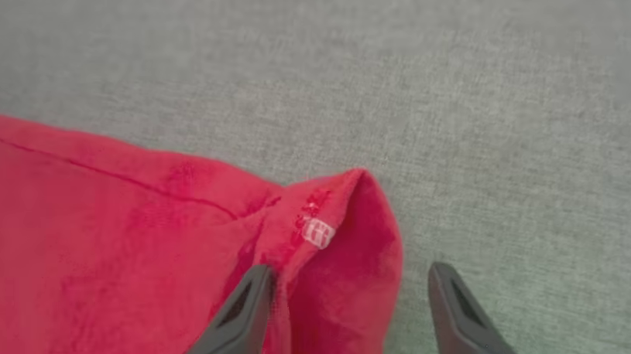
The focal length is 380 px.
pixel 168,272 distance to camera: 12.7 cm.
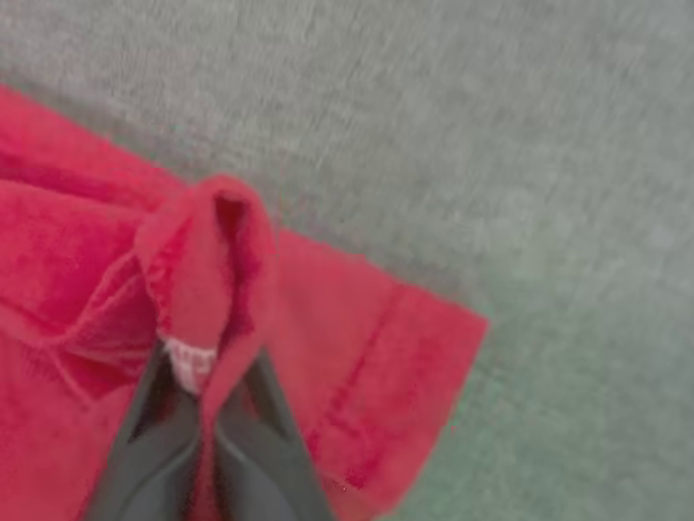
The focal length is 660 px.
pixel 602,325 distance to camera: 14.4 cm.
